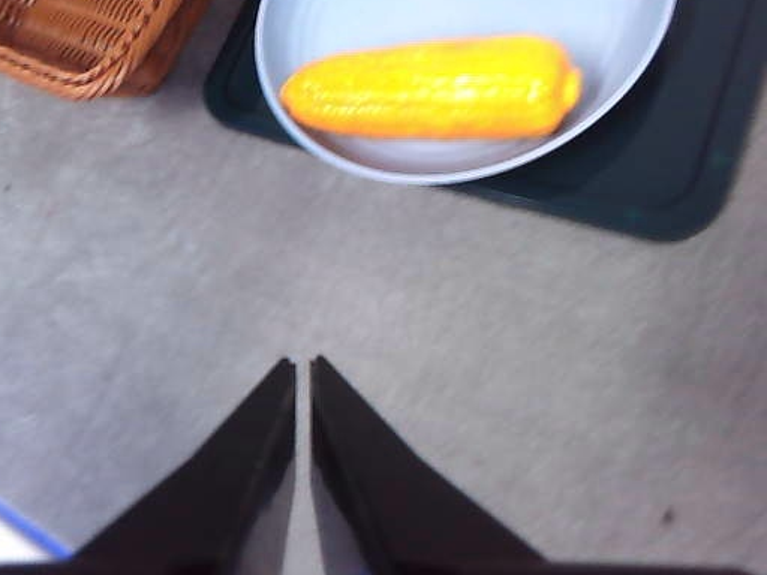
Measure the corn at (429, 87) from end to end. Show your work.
True size ≈ 13.6 cm
Endpoints: (283, 87), (580, 87)
Apparent size = 580 − 283 = 297 px
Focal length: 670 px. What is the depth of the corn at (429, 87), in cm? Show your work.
Depth = focal length × true size / apparent size = 670 × 13.6 / 297 = 30.7 cm
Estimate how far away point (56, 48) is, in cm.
45.9
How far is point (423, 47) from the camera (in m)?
0.307
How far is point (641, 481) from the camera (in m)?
0.257
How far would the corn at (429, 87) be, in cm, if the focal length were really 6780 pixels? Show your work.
Depth = focal length × true size / apparent size = 6780 × 13.6 / 297 = 310.5 cm
